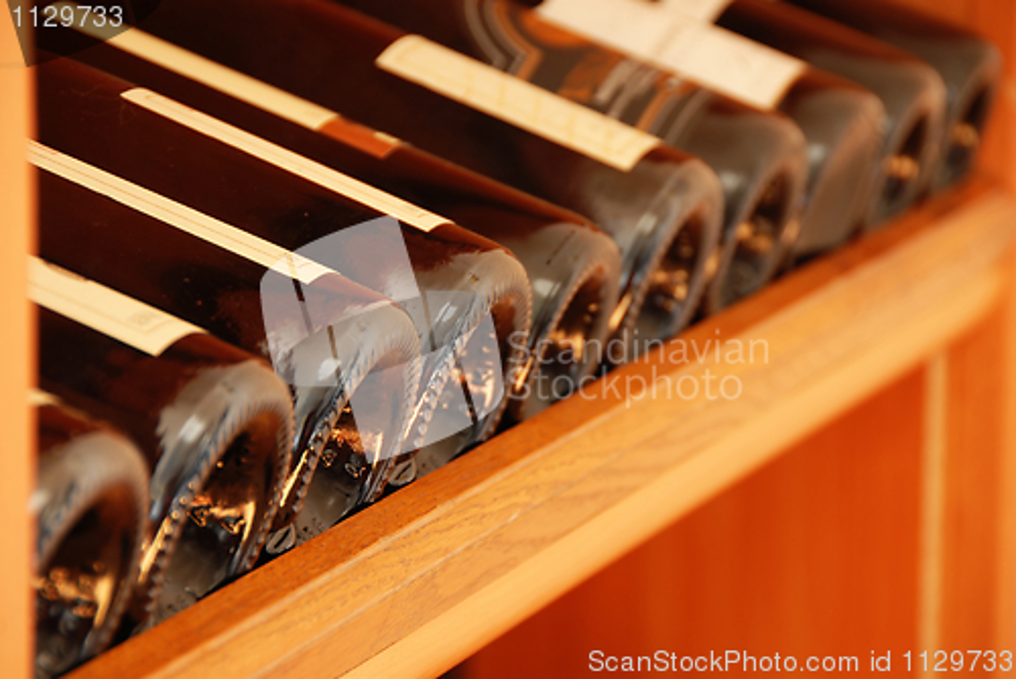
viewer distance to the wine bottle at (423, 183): 44 centimeters
